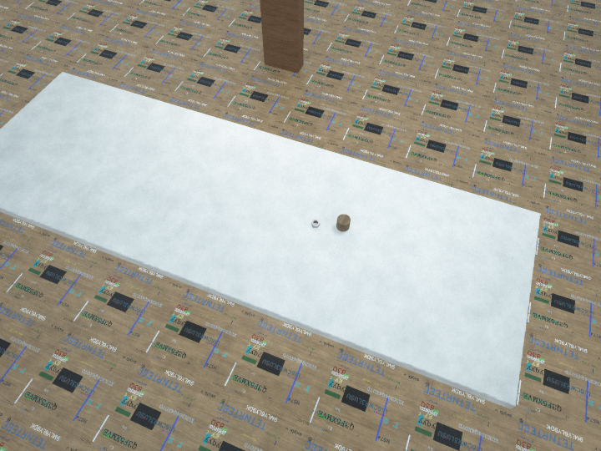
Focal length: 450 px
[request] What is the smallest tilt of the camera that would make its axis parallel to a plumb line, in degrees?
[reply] 34°
